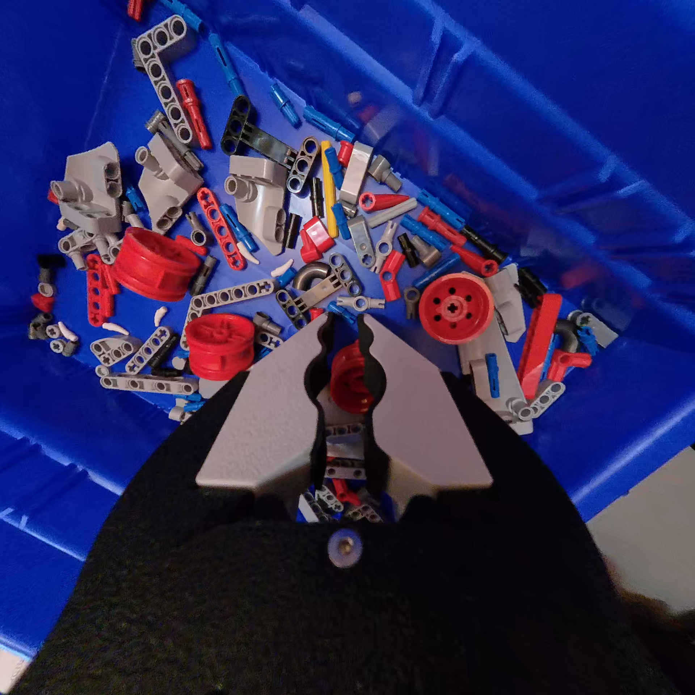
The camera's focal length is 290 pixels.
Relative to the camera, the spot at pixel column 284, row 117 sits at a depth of 13 cm.
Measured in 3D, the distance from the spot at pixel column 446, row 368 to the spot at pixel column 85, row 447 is 18 cm.
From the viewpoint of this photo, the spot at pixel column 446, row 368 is 16 cm away.
